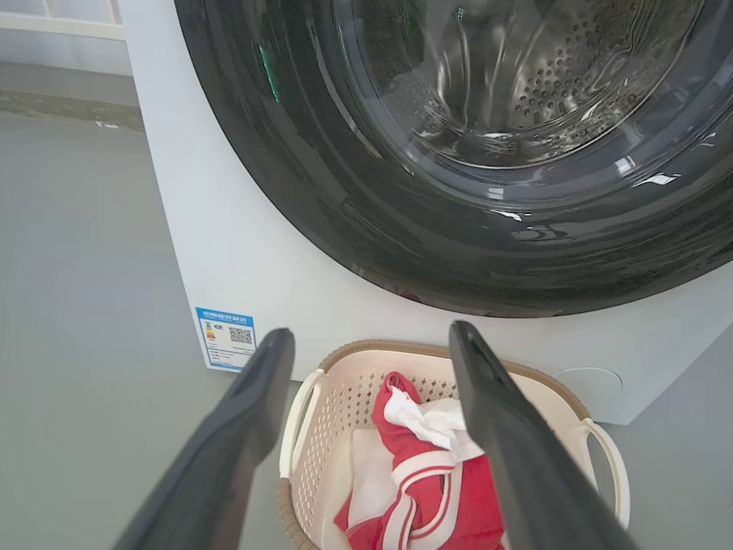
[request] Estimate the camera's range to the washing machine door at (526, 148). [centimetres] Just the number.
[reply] 30.9
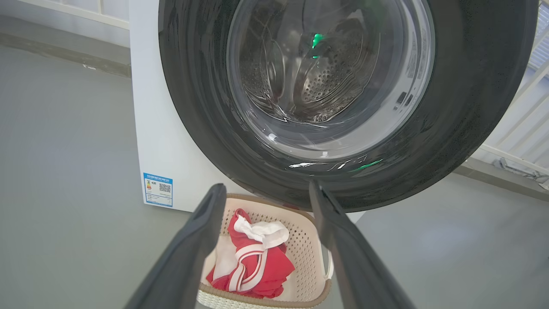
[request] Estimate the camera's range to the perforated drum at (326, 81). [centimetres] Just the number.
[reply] 38.2
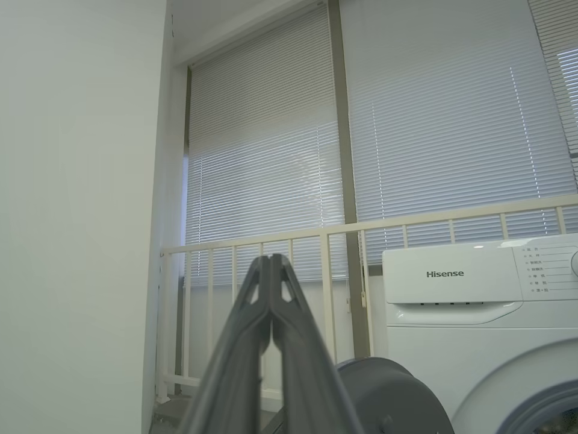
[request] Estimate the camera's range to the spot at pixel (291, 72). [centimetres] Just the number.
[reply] 157.4
